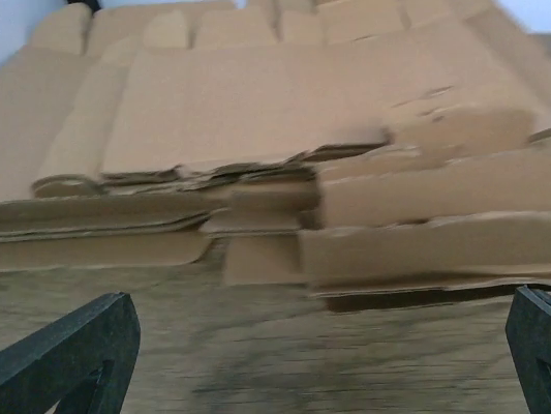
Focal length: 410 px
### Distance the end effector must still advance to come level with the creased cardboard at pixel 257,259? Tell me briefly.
Around 0.135 m forward.

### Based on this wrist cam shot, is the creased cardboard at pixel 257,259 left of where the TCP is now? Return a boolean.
True

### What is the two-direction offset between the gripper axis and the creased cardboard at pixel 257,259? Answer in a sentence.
You'd move 0.040 m left and 0.087 m down.

